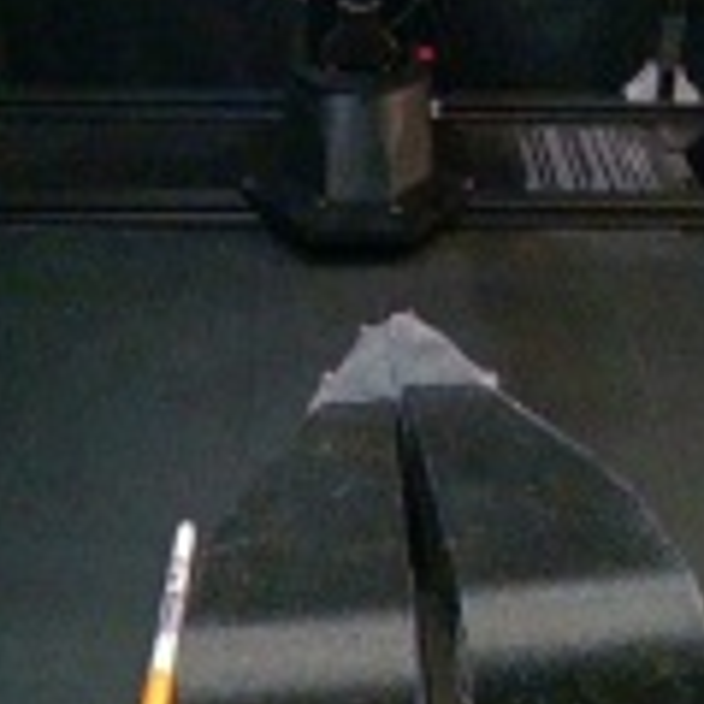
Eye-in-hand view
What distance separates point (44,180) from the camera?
roughly 33.4 in

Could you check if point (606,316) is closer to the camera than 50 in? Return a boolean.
true

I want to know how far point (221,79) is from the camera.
roughly 37.9 in

